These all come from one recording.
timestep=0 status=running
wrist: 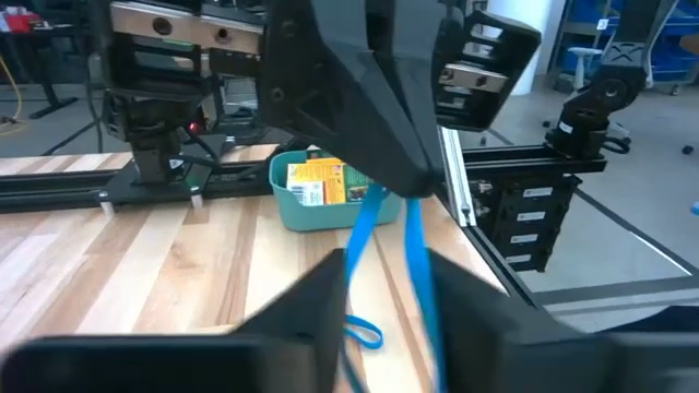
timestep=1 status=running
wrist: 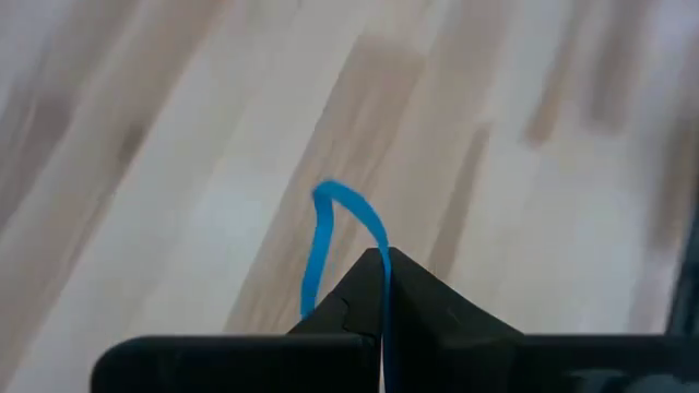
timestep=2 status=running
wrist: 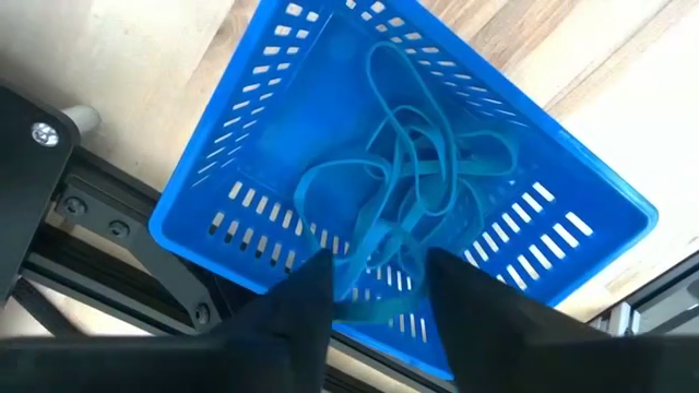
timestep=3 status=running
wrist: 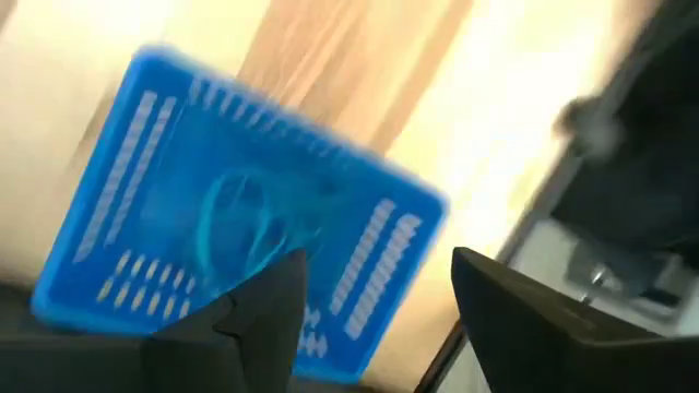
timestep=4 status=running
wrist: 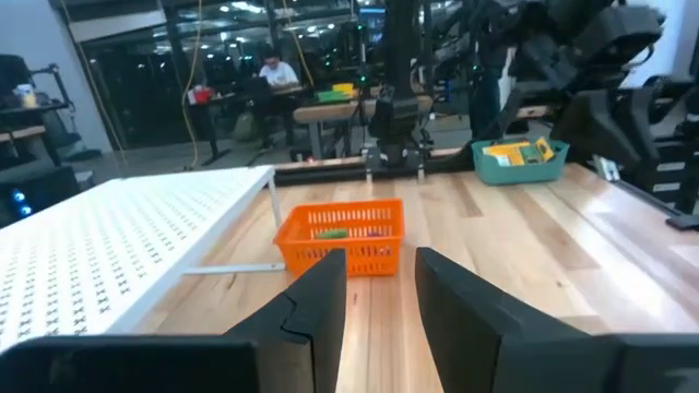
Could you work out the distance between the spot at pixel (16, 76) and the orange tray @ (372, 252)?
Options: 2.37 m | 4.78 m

4.78 m

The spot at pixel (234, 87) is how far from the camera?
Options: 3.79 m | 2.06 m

3.79 m

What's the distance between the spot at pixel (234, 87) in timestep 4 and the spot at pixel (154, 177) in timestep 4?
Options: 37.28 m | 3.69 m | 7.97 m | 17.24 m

3.69 m

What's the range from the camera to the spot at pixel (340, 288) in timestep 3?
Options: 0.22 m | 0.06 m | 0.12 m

0.22 m

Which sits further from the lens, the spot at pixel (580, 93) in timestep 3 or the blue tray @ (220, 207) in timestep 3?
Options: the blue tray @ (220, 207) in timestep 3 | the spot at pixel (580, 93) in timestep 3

the spot at pixel (580, 93) in timestep 3

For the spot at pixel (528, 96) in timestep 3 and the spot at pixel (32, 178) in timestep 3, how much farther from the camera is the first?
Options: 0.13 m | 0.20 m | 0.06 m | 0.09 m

0.09 m

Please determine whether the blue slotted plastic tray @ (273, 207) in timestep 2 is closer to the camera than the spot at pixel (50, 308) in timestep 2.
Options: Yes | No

Yes

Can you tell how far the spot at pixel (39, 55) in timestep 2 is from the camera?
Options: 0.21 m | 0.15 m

0.15 m

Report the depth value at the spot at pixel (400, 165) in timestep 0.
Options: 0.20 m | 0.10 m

0.10 m

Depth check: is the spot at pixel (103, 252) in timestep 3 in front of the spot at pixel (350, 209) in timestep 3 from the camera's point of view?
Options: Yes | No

Yes

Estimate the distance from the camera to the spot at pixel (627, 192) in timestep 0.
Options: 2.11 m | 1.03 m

2.11 m

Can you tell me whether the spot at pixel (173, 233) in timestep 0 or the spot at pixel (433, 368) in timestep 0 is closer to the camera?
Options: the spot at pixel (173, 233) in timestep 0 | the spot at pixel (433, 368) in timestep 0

the spot at pixel (433, 368) in timestep 0

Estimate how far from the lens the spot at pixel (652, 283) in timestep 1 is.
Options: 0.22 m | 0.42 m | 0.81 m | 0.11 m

0.22 m

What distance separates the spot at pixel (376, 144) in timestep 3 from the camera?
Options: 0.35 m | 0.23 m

0.23 m

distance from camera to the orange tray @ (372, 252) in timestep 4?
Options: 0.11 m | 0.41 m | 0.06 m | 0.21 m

0.41 m

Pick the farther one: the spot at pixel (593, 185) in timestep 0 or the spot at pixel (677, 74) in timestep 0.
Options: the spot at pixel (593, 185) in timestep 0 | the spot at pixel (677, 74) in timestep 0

the spot at pixel (677, 74) in timestep 0

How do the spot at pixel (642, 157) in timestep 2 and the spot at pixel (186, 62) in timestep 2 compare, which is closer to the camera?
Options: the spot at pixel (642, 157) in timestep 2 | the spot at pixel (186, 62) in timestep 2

the spot at pixel (186, 62) in timestep 2

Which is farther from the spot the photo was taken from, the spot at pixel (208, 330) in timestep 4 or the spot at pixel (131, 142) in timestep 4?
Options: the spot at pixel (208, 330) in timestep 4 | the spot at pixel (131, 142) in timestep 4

the spot at pixel (131, 142) in timestep 4

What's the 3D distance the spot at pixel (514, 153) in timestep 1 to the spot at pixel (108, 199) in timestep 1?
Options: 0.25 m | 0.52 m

0.25 m

